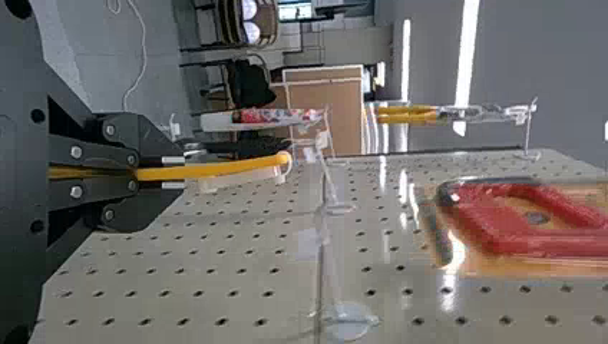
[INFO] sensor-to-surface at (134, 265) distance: 29.7 cm
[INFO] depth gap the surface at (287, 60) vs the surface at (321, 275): 516.0 cm
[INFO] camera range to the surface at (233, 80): 298.4 cm
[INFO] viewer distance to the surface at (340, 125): 357.8 cm
